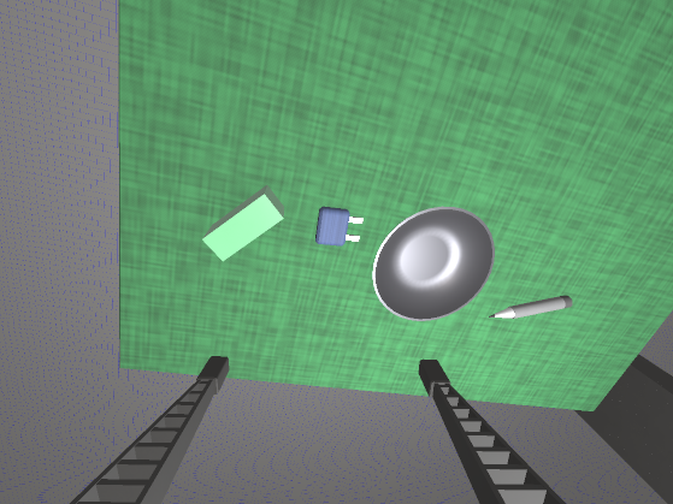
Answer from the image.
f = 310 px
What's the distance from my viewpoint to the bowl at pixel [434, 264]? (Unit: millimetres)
397 millimetres
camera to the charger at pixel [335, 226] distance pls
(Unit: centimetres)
34.5 centimetres
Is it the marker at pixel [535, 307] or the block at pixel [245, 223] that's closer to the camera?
the block
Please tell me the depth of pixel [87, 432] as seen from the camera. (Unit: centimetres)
119.1 centimetres
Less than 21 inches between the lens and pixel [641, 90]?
yep
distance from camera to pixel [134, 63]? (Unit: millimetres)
272 millimetres
